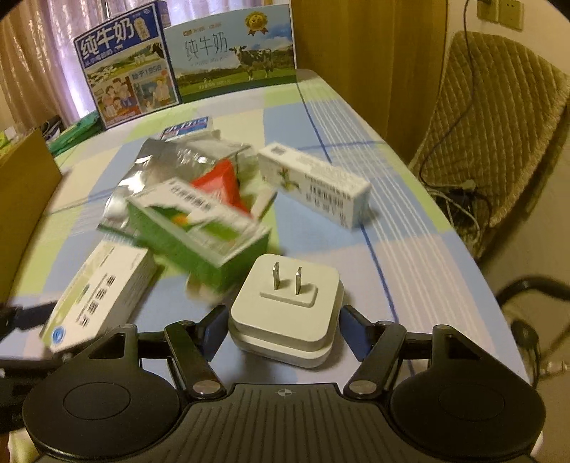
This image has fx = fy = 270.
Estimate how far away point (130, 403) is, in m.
0.045
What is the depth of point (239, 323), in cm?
12.2
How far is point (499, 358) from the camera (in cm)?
13.5
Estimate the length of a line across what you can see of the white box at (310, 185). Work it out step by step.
True size ≈ 4.5 cm
Edge pixels: (302, 203), (321, 161)
Size in pixels = √((321 - 302)² + (203 - 161)²) = 46 px
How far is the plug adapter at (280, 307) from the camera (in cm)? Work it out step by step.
True size ≈ 5.2 cm
Edge pixels: (237, 296), (337, 322)
Size in pixels = √((337 - 237)² + (322 - 296)²) = 103 px
Distance from the camera = focal length · true size / size in pixels = 270 · 5.2 / 103 = 13.6 cm
